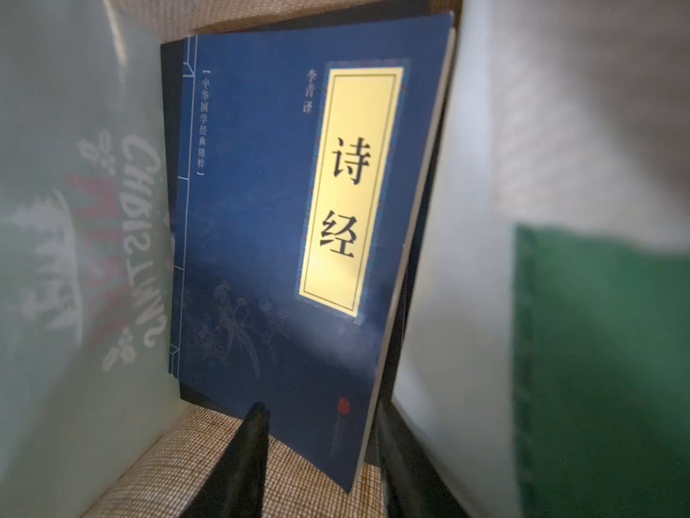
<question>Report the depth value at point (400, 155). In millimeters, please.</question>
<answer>97</answer>
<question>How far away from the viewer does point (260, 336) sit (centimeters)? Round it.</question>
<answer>14</answer>
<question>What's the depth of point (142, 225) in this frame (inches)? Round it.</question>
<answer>6</answer>
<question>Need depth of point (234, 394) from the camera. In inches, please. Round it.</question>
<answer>6</answer>
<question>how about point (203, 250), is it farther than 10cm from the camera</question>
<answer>yes</answer>
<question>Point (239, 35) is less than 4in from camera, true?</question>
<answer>no</answer>
